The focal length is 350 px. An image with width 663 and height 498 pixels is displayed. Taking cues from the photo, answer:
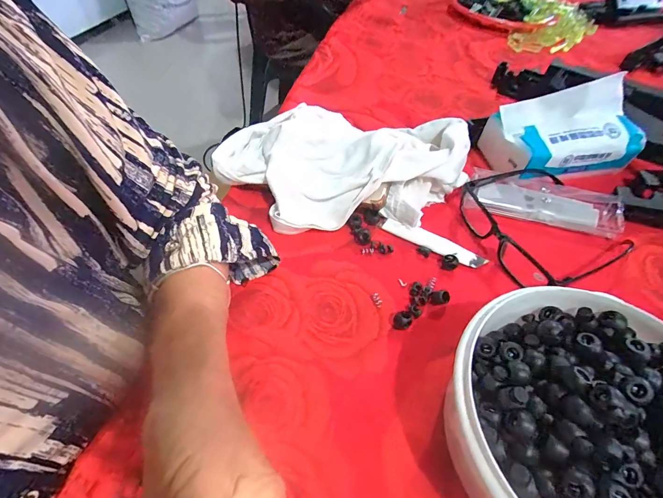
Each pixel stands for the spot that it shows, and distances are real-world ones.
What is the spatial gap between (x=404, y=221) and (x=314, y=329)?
150 millimetres

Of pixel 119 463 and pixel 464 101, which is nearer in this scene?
pixel 119 463

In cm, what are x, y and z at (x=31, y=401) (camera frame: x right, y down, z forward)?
(-15.4, 7.9, 17.8)

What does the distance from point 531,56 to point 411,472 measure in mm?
861

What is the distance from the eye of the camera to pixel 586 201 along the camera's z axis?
386 mm

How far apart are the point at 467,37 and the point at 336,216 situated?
699 mm

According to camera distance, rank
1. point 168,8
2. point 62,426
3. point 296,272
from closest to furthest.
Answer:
point 62,426
point 296,272
point 168,8

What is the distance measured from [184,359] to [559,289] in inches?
9.74

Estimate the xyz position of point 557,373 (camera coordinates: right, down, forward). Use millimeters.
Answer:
(142, 78, 218)

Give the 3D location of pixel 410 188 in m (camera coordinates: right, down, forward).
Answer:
(0.090, -0.069, 0.398)

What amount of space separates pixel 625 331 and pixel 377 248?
19.9 centimetres

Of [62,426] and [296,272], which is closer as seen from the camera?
[62,426]

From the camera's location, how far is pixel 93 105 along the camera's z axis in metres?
0.198

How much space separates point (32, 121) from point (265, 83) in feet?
3.191

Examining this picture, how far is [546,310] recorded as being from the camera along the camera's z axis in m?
0.249

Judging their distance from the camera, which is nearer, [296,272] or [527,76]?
[296,272]

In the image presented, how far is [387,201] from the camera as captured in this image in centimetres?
37.0

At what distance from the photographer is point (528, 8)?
0.818 m

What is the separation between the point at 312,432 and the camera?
0.805 ft

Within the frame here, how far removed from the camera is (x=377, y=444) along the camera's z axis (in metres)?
0.243

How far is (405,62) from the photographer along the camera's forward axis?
24.82 inches

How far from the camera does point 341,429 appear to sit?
247 mm

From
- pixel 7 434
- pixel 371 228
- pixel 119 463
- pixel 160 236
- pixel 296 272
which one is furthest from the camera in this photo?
pixel 371 228
